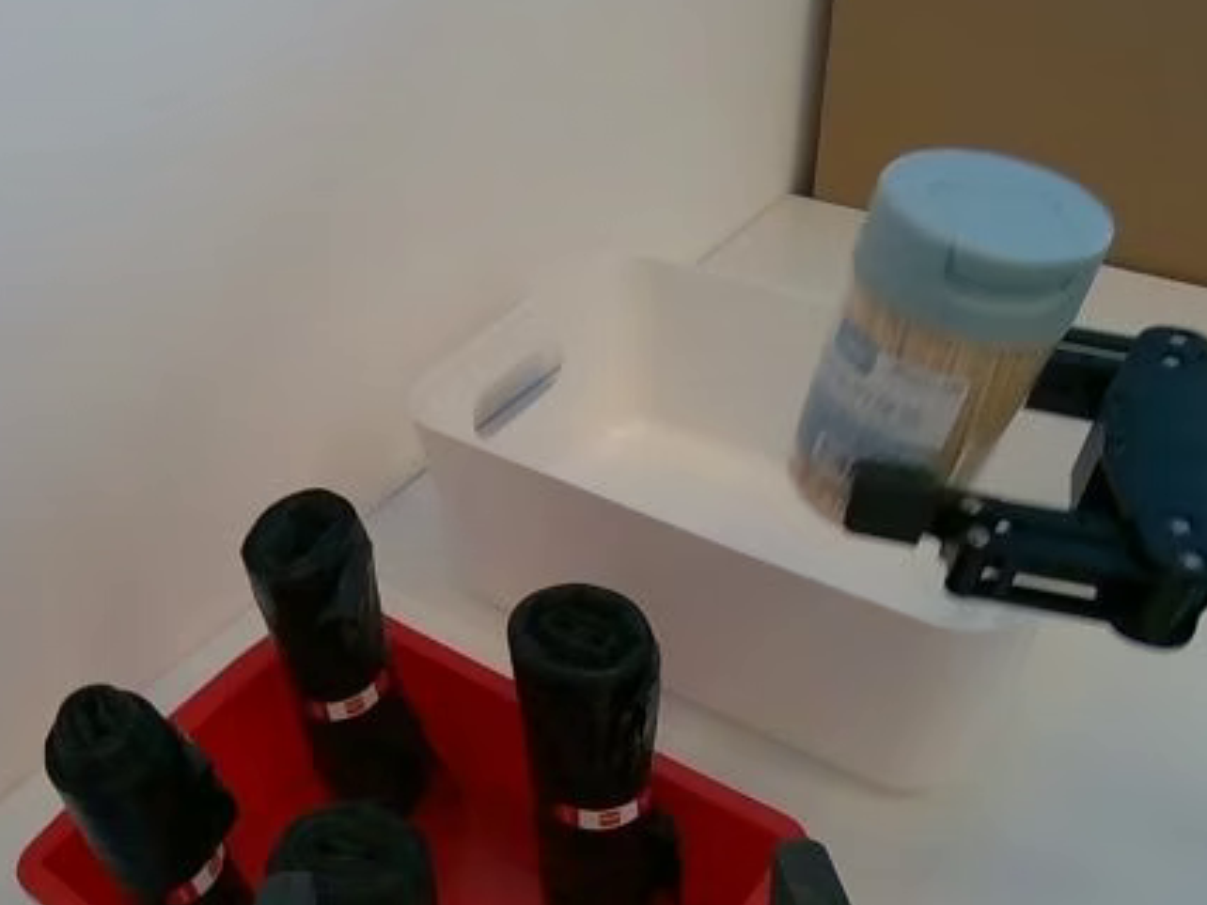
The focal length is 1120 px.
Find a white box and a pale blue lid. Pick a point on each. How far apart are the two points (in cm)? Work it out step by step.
White box: at (610, 432), depth ~ 68.3 cm
Pale blue lid: at (979, 241), depth ~ 22.7 cm
Offset in the image plane ~ 3.0 cm
Depth offset = 68.3 - 22.7 = 45.6 cm
Distance = sqrt(offset in the image plane**2 + depth offset**2) = sqrt(3.0**2 + 45.6**2) = 45.7 cm
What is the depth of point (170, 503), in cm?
54.0
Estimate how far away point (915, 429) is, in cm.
25.6
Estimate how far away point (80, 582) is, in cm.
51.4
